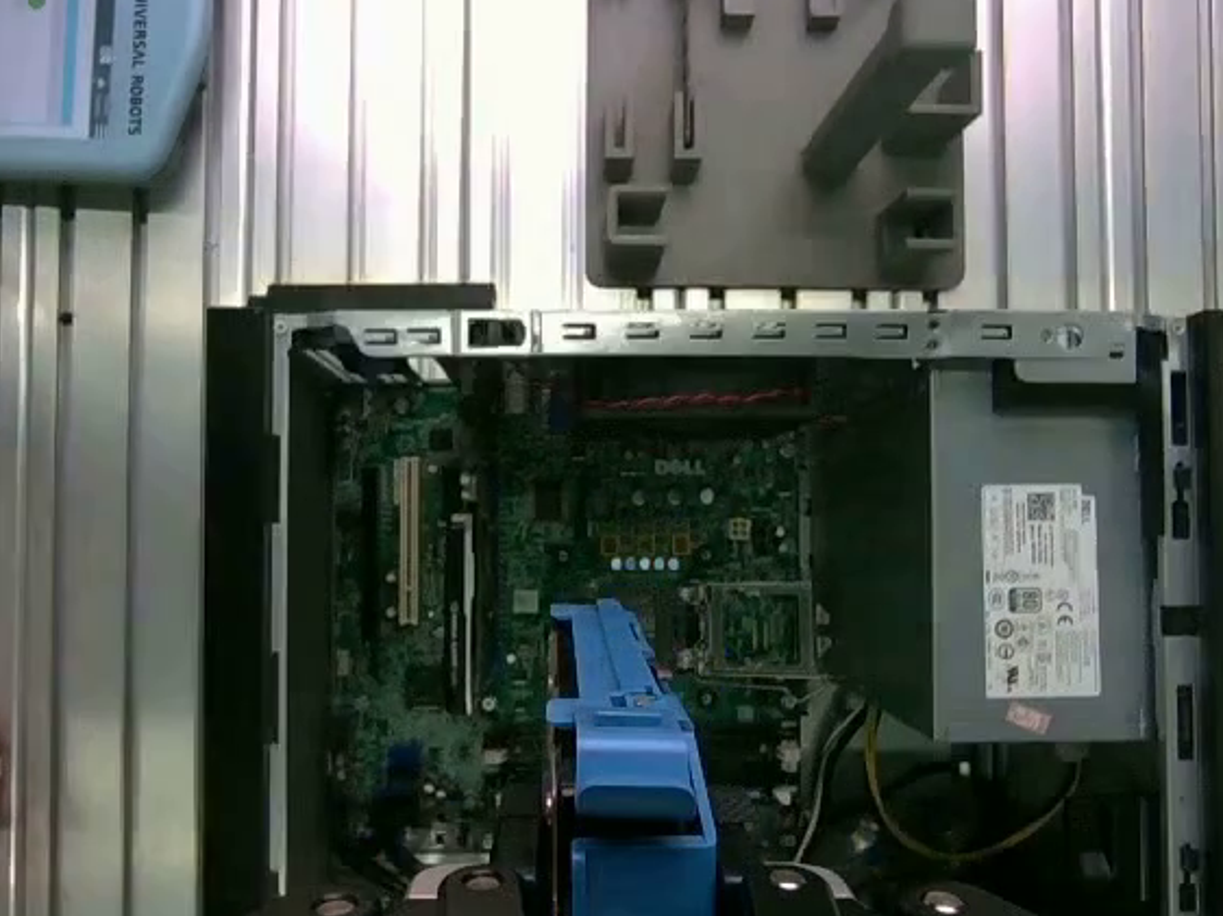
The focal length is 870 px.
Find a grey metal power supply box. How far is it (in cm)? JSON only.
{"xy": [982, 647], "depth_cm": 31.4}
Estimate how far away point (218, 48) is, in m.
0.48
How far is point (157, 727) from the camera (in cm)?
46.7
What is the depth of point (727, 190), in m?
0.47
